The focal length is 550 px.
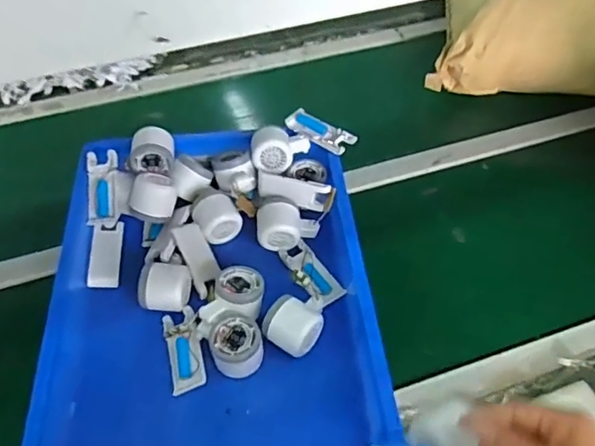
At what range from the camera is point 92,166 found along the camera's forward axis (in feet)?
2.463

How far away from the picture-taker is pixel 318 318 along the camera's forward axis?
24.94 inches

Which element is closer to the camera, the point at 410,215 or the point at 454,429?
the point at 454,429

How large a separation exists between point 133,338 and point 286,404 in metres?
0.207

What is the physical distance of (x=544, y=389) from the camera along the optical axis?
2.068 feet

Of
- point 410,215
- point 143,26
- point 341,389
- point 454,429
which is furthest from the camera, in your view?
point 410,215

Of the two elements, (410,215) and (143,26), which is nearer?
(143,26)

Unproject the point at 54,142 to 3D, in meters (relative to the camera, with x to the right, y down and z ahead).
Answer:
(-0.401, -0.132, 0.899)

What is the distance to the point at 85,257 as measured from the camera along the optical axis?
2.341ft

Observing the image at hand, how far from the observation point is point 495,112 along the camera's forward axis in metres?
0.956

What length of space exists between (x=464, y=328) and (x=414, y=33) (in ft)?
2.052

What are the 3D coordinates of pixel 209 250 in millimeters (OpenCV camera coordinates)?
(-117, 36, 728)

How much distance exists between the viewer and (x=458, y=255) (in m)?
0.766

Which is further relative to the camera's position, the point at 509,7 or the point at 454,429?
the point at 509,7

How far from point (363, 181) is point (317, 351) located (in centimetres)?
31.2

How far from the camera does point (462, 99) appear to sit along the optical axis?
0.980 metres

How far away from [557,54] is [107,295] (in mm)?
778

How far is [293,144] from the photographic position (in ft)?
2.573

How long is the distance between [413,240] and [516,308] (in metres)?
0.168

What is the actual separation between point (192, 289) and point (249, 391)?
154 mm

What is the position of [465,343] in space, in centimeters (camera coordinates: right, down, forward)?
(21.8, 15.7, 71.8)

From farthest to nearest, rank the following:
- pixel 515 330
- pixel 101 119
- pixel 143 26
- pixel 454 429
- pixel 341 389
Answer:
pixel 101 119, pixel 515 330, pixel 341 389, pixel 454 429, pixel 143 26

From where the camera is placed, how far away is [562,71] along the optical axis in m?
0.912
